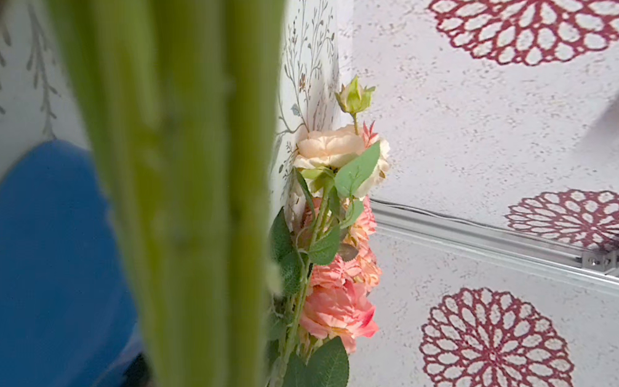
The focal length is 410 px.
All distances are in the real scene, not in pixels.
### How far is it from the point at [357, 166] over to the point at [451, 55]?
about 19.6 cm

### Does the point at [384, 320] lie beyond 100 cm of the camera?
no

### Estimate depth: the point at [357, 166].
about 35.4 cm

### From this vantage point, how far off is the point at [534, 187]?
about 63.8 cm

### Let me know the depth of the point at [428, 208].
about 77.0 cm

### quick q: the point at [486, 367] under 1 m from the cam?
yes

